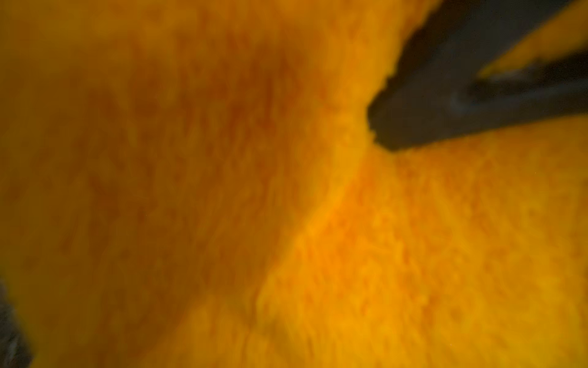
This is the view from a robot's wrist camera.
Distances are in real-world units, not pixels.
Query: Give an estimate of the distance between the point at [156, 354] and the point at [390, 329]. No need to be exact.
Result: 3 centimeters.
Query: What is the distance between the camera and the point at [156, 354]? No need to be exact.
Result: 2 centimeters.
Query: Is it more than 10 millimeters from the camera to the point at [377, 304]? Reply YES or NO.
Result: YES.
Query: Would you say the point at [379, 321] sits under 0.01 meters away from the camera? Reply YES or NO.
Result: NO.
